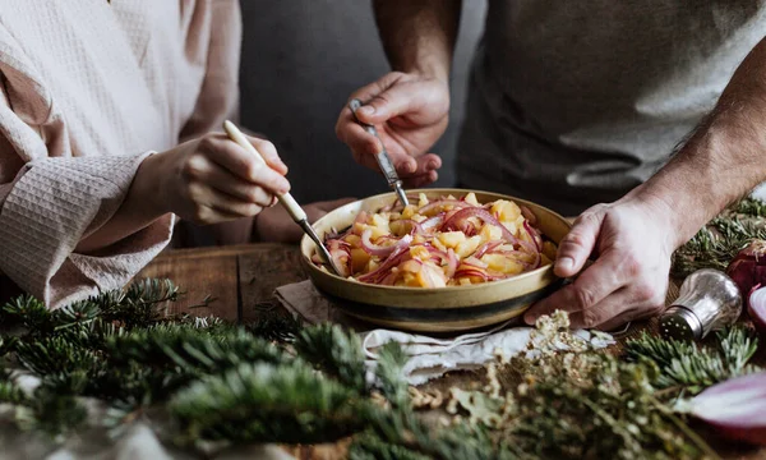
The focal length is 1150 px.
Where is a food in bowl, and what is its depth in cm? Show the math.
Location: (439, 244)
Edge pixels: (314, 254), (552, 242)
Size in the image = √((552 − 314)² + (254 − 242)²) = 238 px
Real size ≈ 23.7 cm
Depth = focal length × real size / size in the image = 1150 × 23.7 / 238 = 114.5 cm
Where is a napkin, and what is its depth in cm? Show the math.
Location: (419, 345)
Edge pixels: (276, 297), (610, 343)
Size in the image = √((610 − 276)² + (343 − 297)²) = 337 px
Real size ≈ 31.8 cm
Depth = focal length × real size / size in the image = 1150 × 31.8 / 337 = 108.5 cm
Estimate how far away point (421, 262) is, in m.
1.08
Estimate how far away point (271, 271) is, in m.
1.33
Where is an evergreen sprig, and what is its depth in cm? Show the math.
Location: (270, 406)
Edge pixels: (170, 406), (369, 406)
Size in the image = 369 − 170 = 199 px
Real size ≈ 15.6 cm
Depth = focal length × real size / size in the image = 1150 × 15.6 / 199 = 90.2 cm
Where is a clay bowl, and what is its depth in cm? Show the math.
Location: (435, 299)
Edge pixels: (308, 274), (561, 281)
Size in the image = √((561 − 308)² + (281 − 274)²) = 253 px
Real size ≈ 23.6 cm
Depth = focal length × real size / size in the image = 1150 × 23.6 / 253 = 107.3 cm
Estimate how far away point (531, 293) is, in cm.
109.0
